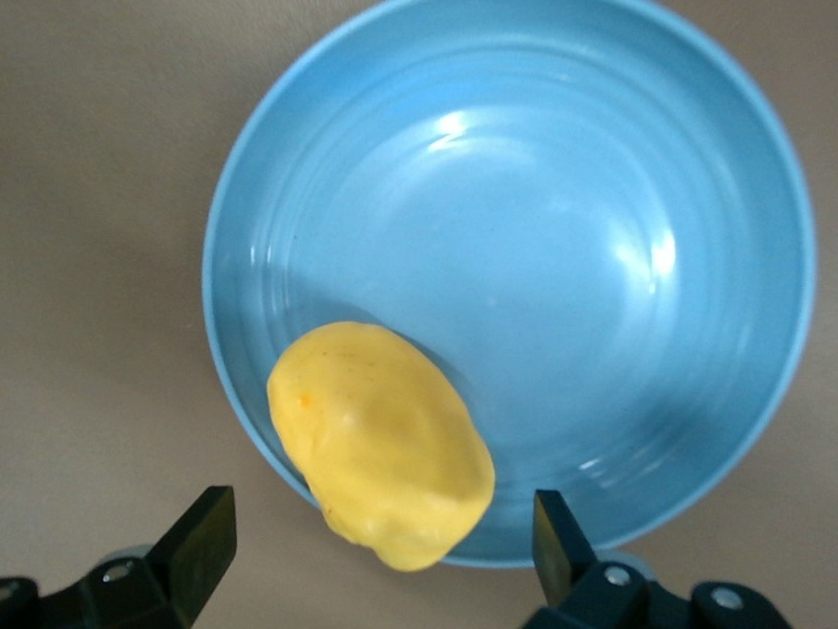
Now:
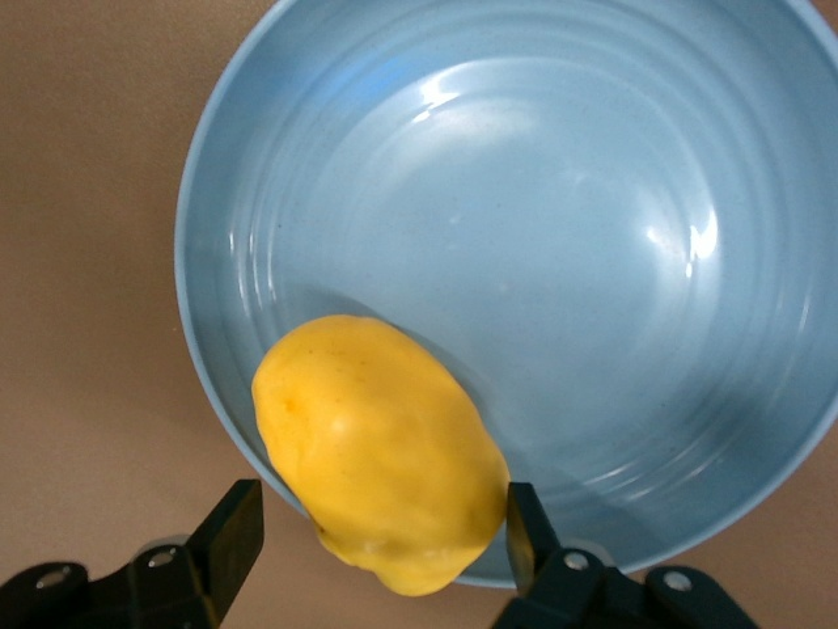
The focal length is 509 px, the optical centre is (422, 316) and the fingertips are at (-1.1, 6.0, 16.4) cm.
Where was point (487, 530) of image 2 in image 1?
[473, 514]
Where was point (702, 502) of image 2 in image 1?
[655, 494]
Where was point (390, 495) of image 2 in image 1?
[392, 480]
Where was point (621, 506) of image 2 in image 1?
[586, 496]
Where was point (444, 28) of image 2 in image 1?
[452, 75]
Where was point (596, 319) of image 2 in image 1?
[571, 332]
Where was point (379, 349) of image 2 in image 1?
[384, 352]
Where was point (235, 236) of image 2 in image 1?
[255, 244]
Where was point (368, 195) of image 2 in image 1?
[377, 215]
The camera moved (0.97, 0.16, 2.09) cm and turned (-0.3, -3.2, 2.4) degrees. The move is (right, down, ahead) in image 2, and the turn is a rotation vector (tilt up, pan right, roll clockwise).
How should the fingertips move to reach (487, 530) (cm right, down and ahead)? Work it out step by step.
Same point in image 1: (473, 514)
Lens distortion: small
Without the rotation = (473, 514) rotated by (0.3, 3.2, -2.4) degrees = (510, 510)
Parallax in x = 510 - 487 = 23 px
Pixels from centre = 510 - 422 = 88 px
Depth = (focal length * move right - pixels from centre * move ahead) / parallax = (509 * 0.97 - 88 * 2.09) / 23 = (493.73 - 183.92) / 23 = 309.81 / 23 = 13.5 cm
Right of the camera = (x - centre x) * depth / focal length = (487 - 422) * 13.5 / 509 = 1.7 cm
Down from the camera = (y - centre y) * depth / focal length = (530 - 316) * 13.5 / 509 = 5.7 cm
Offset = (right, down, depth) - fingertips = (1.7, 5.7, 13.5) - (-1.1, 6.0, 16.4) = (2.8, -0.3, -2.9) cm
Between the fingers? maybe
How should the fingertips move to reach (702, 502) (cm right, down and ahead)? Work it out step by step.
Same point in image 1: (655, 494)
Lens distortion: small
Without the rotation = (655, 494) rotated by (0.3, 3.2, -2.4) degrees = (697, 485)
Parallax in y = 485 - 502 = -17 px
Pixels from centre = 485 - 316 = 169 px
Depth = (focal length * move down - pixels from centre * move ahead) / parallax = (509 * 0.16 - 169 * 2.09) / (-17) = (81.44 - 353.21) / (-17) = -271.77 / (-17) = 16.0 cm
Right of the camera = (x - centre x) * depth / focal length = (702 - 422) * 16.0 / 509 = 8.8 cm
Down from the camera = (y - centre y) * depth / focal length = (502 - 316) * 16.0 / 509 = 5.8 cm
Offset = (right, down, depth) - fingertips = (8.8, 5.8, 16.0) - (-1.1, 6.0, 16.4) = (9.9, -0.2, -0.4) cm
Between the fingers? no
